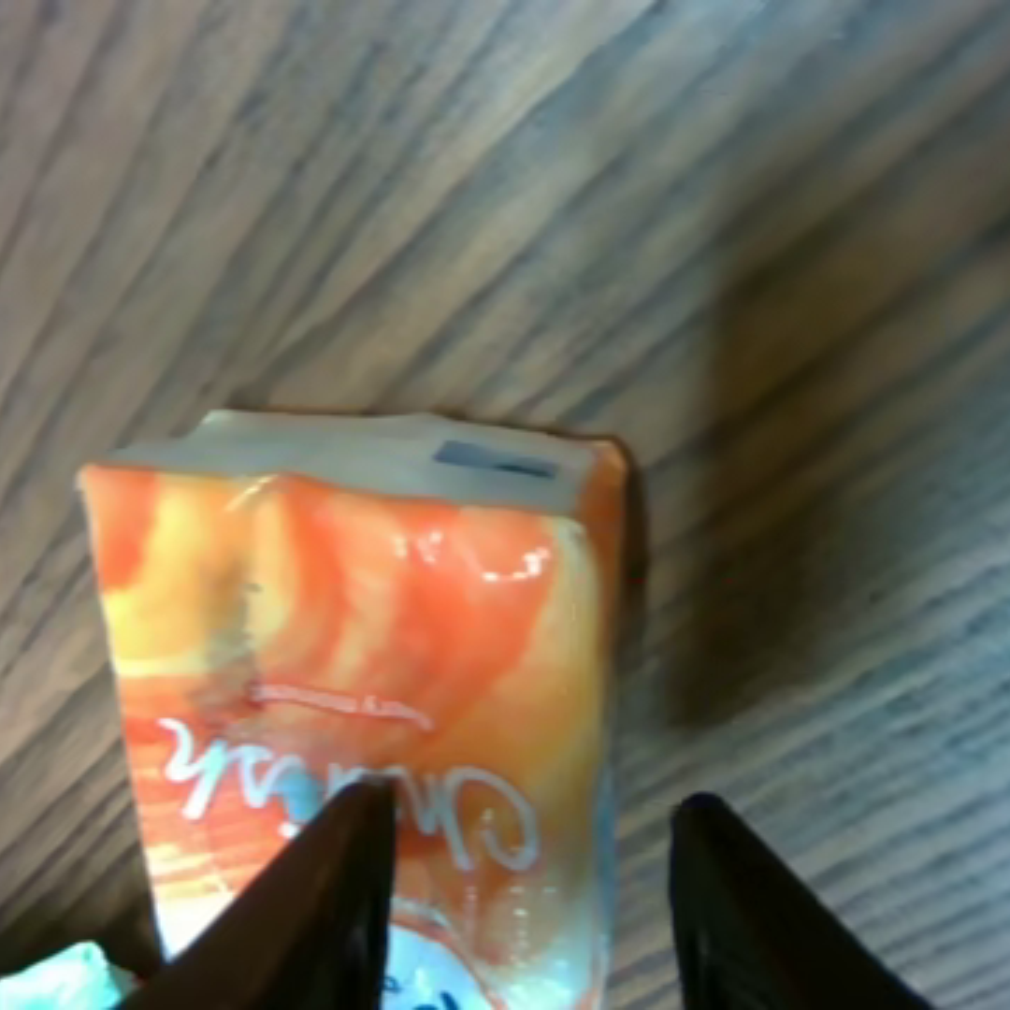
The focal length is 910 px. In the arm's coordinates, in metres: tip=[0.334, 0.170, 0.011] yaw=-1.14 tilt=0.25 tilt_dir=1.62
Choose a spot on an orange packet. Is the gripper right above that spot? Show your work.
Orange packet: at (366, 646)
Going straight down, the gripper lands at: (536, 835)
Error right in the picture: about -0.016 m
Error up in the picture: about 0.023 m
Picture right, in the arm's axes = (cos(yaw), sin(yaw)) = (cos(-1.14), sin(-1.14)) = (0.418, -0.909)
Picture up, in the arm's axes = (-sin(yaw), cos(yaw)) = (0.909, 0.418)
Move = error right * picture right + error up * picture up = -0.016 * (0.418, -0.909) + 0.023 * (0.909, 0.418) = (0.014, 0.024) m
Target = tip + move = (0.334, 0.170) + (0.014, 0.024) = (0.348, 0.194) m
Length of the move = sqrt(0.014^2 + 0.024^2) = 0.028 m
Lined up (within 0.02 m)? 0.028 >= 0.02, so no
